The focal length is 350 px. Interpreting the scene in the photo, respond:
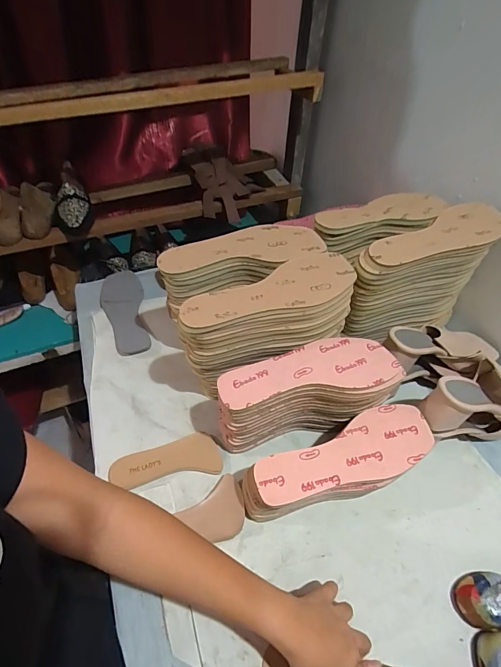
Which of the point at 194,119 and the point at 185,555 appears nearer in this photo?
the point at 185,555

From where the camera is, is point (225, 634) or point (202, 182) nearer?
point (225, 634)

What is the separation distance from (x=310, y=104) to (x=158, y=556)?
93.1cm

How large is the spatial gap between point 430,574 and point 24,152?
1.32 m

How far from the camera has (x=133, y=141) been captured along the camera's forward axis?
0.97 meters

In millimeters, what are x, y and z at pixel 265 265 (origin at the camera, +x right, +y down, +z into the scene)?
(21, -94, 508)

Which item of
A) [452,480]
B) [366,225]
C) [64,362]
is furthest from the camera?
[64,362]

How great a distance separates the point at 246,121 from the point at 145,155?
0.938 ft

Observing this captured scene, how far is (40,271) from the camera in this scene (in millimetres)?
925

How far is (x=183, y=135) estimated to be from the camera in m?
1.01

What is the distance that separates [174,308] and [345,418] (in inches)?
11.95

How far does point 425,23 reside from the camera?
0.61m

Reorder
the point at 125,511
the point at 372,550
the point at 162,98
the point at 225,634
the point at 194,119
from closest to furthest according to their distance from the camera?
the point at 125,511 → the point at 225,634 → the point at 372,550 → the point at 162,98 → the point at 194,119

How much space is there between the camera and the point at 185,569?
11.02 inches

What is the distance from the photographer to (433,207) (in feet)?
1.97

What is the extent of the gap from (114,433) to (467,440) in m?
0.55

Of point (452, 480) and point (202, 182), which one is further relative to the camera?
point (202, 182)

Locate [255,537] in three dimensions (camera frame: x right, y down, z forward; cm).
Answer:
(0.7, 26.8, 43.8)

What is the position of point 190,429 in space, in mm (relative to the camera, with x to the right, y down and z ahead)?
(-95, 153, 536)

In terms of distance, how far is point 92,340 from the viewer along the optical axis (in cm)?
66.8

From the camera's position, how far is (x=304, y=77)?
77.5cm

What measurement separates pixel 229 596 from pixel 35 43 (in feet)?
3.45

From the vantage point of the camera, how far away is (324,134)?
946 mm
